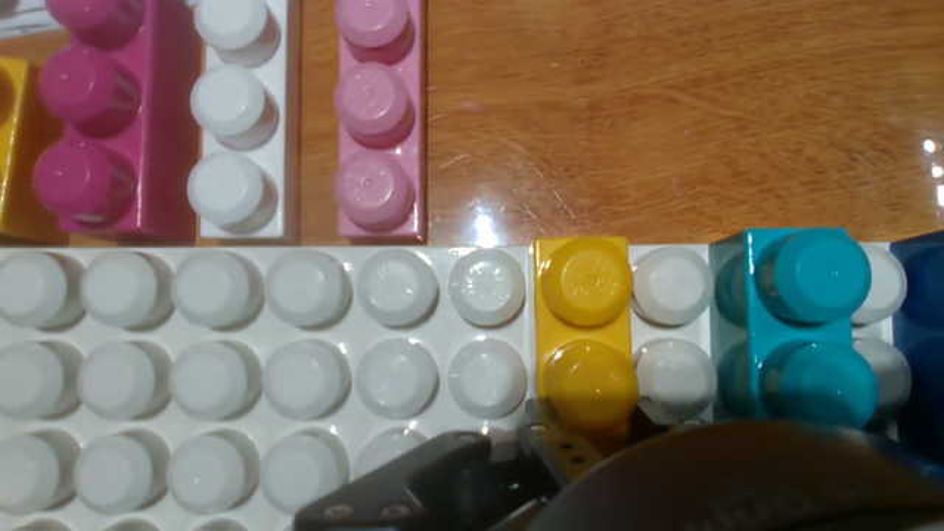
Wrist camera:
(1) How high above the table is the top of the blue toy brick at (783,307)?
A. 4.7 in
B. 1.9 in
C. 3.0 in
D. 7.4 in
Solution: C
